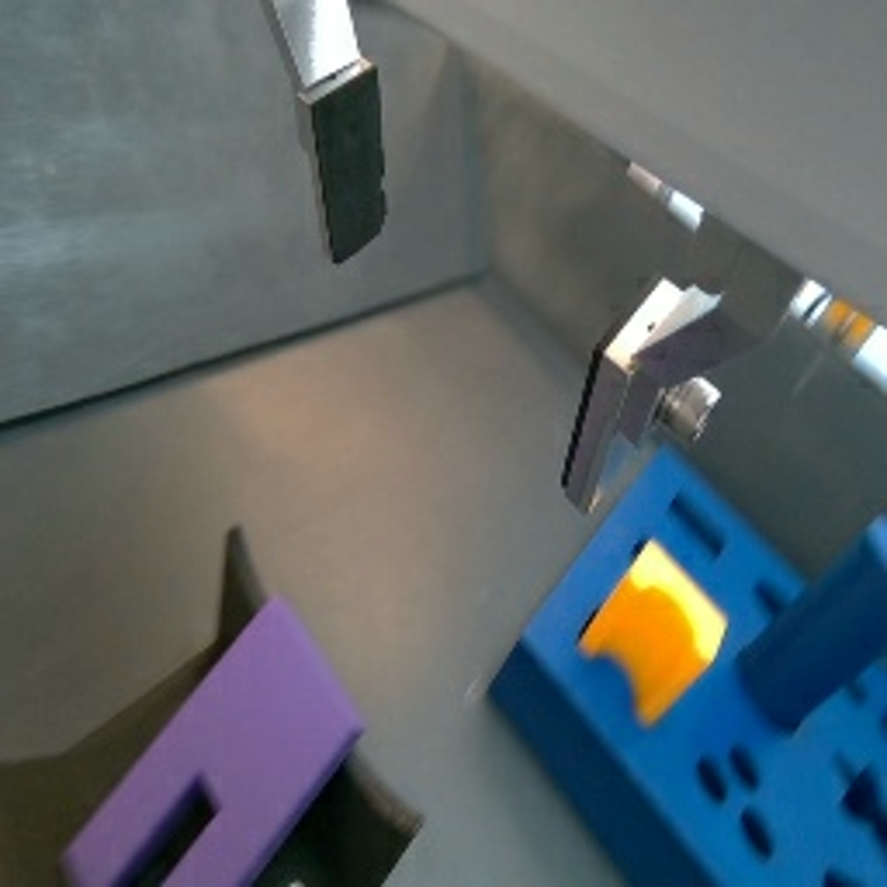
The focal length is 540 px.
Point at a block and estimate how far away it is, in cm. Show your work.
Position in the image: (240, 763)
Edge pixels: (165, 732), (289, 831)
Apparent size = √((289 - 165)² + (831 - 732)²) = 159 px
Real size ≈ 5.5 cm
Depth = focal length · real size / apparent size = 540 · 5.5 / 159 = 18.7 cm
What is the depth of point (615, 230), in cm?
53.2
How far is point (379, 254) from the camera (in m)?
0.499
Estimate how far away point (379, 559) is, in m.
0.347
